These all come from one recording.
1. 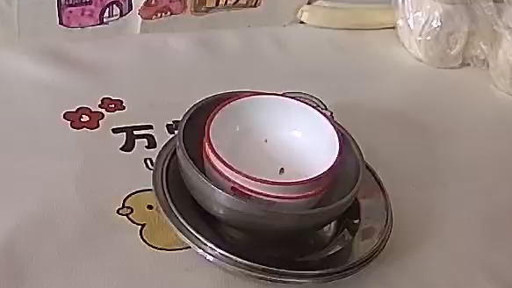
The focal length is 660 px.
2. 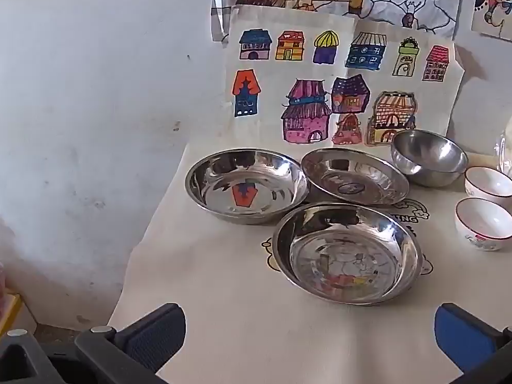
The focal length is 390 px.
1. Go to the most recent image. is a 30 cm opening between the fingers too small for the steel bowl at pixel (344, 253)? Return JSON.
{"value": false}
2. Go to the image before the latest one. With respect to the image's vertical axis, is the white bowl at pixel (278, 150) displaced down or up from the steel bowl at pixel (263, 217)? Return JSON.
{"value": "up"}
